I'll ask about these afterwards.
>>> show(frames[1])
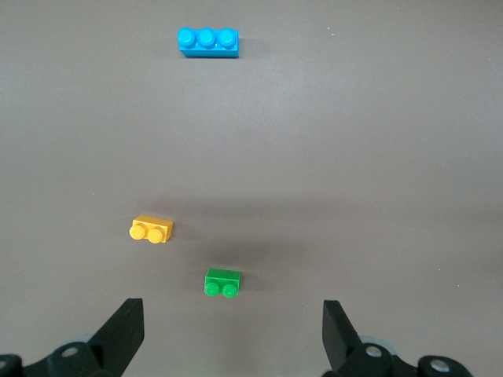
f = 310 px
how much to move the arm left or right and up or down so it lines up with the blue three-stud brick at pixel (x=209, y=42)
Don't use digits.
Six centimetres left; twenty-six centimetres up.
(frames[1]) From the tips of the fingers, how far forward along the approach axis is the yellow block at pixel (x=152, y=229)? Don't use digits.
Thirty-five centimetres.
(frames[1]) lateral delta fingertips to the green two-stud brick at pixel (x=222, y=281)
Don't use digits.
Five centimetres left.
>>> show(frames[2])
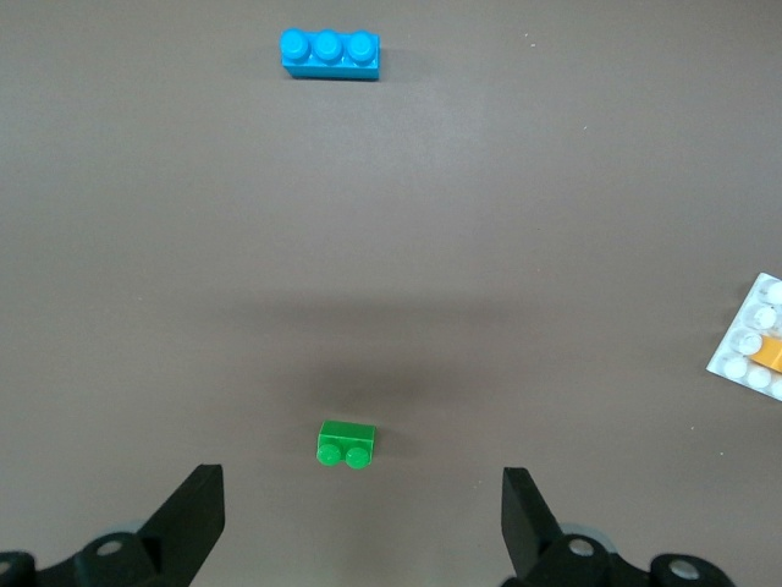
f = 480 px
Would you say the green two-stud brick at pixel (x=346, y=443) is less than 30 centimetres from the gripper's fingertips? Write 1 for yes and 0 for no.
0
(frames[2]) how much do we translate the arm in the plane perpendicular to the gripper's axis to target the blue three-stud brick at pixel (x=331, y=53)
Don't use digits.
Five centimetres left; twenty-seven centimetres up.
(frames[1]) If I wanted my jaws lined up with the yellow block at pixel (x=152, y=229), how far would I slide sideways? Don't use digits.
Sixteen centimetres left.
